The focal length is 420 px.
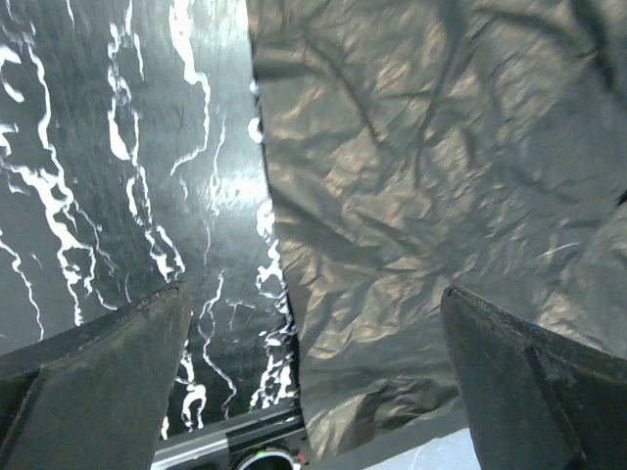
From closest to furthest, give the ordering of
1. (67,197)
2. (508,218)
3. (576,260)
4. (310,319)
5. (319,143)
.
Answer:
(67,197), (319,143), (310,319), (508,218), (576,260)

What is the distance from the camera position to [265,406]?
0.43 m

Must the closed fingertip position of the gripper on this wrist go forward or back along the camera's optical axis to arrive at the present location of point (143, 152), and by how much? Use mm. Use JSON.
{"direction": "forward", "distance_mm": 157}

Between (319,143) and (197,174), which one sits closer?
(197,174)

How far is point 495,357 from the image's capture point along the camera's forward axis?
4.02 inches

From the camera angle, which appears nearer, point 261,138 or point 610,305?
point 261,138

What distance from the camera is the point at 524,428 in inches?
3.45

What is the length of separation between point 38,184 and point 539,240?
19.37 inches

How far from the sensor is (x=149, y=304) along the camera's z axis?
0.382ft

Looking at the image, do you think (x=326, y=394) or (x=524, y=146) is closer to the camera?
(x=524, y=146)

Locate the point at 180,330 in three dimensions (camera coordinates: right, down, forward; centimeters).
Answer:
(-4.3, 3.1, 13.9)

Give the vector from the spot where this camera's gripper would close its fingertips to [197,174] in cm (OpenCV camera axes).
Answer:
(-8.9, -6.5, 17.6)

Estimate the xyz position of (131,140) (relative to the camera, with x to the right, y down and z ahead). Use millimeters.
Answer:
(-128, -67, 301)

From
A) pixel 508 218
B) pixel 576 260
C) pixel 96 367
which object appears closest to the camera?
pixel 96 367

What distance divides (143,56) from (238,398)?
314 millimetres

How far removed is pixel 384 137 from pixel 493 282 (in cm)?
23.5

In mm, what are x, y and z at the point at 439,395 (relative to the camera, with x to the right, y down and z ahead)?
(159, 202, 527)

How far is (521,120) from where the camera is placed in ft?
1.32

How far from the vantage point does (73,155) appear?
29.2 centimetres

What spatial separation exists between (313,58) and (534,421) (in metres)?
0.30

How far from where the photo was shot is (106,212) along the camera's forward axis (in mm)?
312

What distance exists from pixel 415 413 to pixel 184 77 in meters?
0.46

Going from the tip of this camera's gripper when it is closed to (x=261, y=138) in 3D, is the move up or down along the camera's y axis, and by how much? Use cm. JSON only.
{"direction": "up", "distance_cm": 9.4}

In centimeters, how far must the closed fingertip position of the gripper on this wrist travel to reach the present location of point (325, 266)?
24.5

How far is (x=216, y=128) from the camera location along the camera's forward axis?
0.32 m

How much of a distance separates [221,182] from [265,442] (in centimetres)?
28.5

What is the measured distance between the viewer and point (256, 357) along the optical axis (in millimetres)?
407
